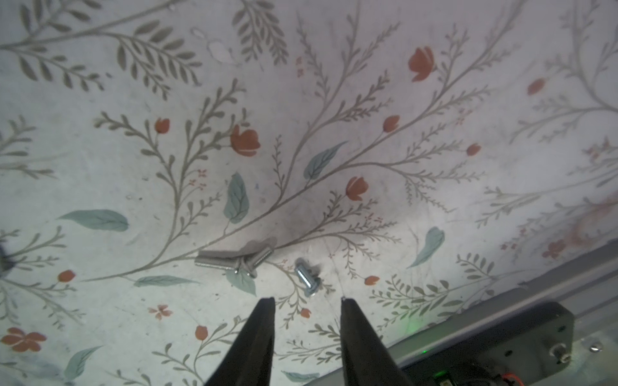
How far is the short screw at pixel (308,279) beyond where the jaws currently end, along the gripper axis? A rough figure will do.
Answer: 2 cm
